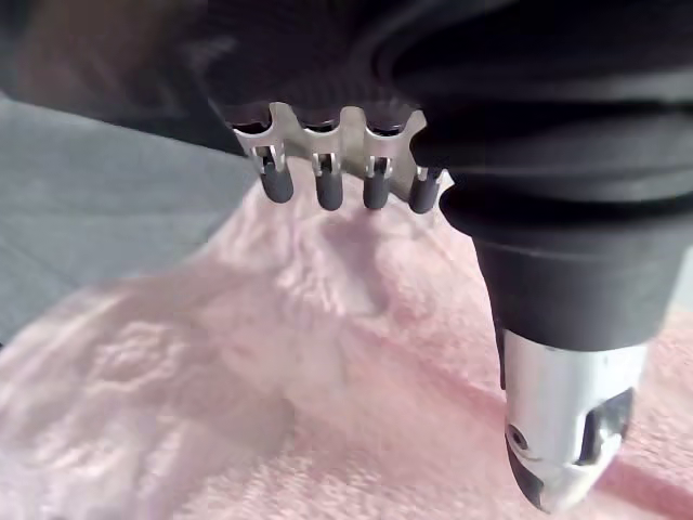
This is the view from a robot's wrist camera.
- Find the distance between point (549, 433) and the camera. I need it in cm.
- 8.2 centimetres
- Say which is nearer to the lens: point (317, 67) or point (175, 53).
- Point (317, 67)
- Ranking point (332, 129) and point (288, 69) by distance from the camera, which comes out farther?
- Point (332, 129)
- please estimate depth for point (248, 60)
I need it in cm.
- 7.9 centimetres
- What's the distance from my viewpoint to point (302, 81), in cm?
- 8.3 centimetres
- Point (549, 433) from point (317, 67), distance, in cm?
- 10.5 centimetres
